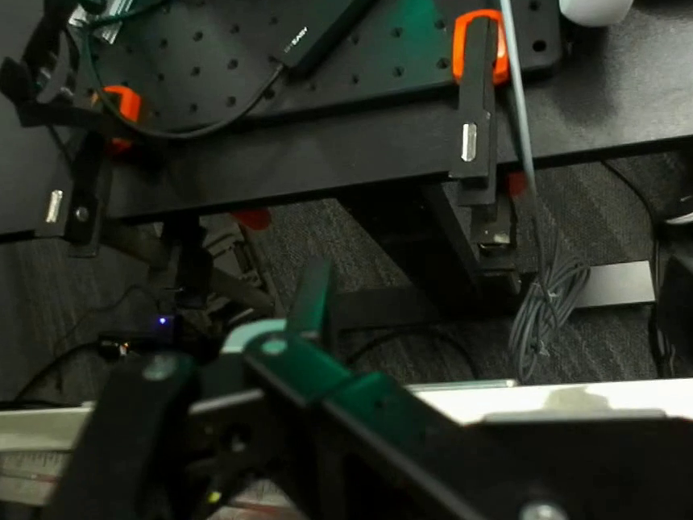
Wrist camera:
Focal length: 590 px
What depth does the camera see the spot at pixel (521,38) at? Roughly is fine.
about 30 cm
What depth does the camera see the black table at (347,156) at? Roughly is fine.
about 34 cm
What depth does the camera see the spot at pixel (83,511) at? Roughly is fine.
about 8 cm
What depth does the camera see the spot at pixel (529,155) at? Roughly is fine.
about 29 cm
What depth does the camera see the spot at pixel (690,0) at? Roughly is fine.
about 28 cm
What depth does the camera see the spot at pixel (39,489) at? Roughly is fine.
about 31 cm
